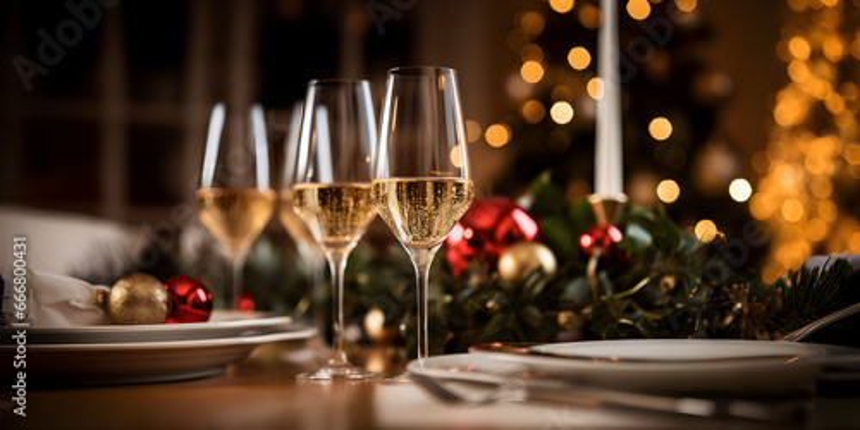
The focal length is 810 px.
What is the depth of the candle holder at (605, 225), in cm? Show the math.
Edges: (598, 193), (595, 299)
Physical size ≈ 12.8 cm
Apparent size = √((598 - 595)² + (299 - 193)²) = 106 px
Depth = focal length × physical size / apparent size = 810 × 12.8 / 106 = 97.8 cm
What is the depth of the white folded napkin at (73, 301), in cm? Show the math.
Edges: (29, 290), (108, 289)
Physical size ≈ 7.4 cm
Apparent size = √((108 - 29)² + (290 - 289)²) = 79 px
Depth = focal length × physical size / apparent size = 810 × 7.4 / 79 = 75.9 cm
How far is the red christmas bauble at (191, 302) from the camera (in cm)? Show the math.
Edges: (168, 298), (212, 298)
Physical size ≈ 4.5 cm
Apparent size = 212 - 168 = 44 px
Depth = focal length × physical size / apparent size = 810 × 4.5 / 44 = 82.8 cm
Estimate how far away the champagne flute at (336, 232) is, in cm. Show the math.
Edges: (334, 80), (334, 379)
Physical size ≈ 30.7 cm
Apparent size = 379 - 80 = 299 px
Depth = focal length × physical size / apparent size = 810 × 30.7 / 299 = 83.2 cm
